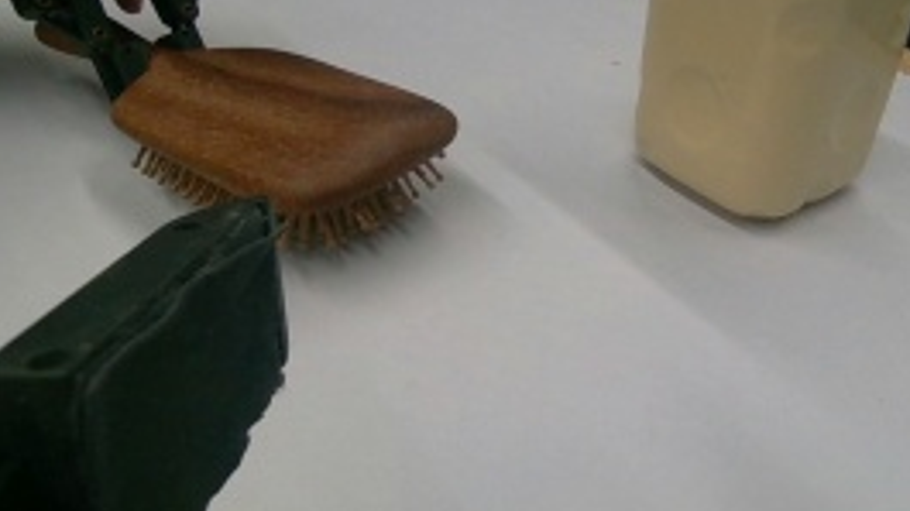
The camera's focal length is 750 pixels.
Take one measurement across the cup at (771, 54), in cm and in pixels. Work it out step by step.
Physical span ≈ 9.7 cm
Endpoints: (648, 24), (892, 85)
Span in the image = √((892 - 648)² + (85 - 24)²) = 252 px
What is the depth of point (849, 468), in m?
0.202
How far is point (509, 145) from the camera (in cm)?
34.4
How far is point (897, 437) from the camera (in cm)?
21.1
